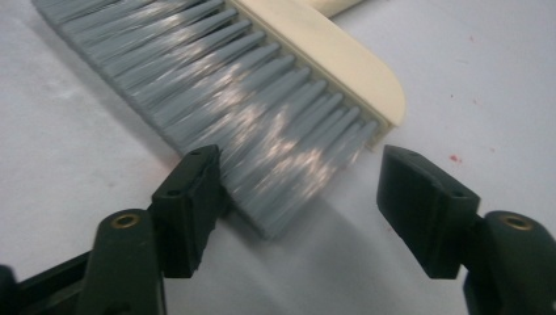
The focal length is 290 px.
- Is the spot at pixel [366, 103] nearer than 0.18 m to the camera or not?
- yep
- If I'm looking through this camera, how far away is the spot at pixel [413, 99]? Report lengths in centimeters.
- 17.5 cm
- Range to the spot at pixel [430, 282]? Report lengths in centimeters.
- 12.4 cm
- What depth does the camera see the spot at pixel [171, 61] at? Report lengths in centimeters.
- 11.9 cm
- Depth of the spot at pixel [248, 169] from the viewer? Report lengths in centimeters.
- 9.6 cm
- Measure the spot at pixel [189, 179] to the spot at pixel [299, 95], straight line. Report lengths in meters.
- 0.080 m
